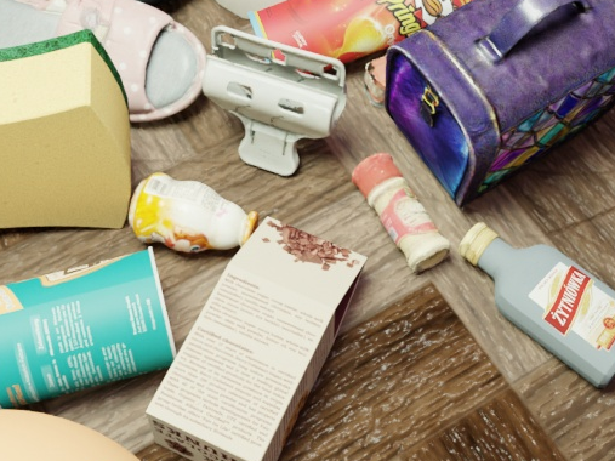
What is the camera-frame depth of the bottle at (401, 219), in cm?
98.2
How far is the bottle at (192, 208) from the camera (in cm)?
97.0
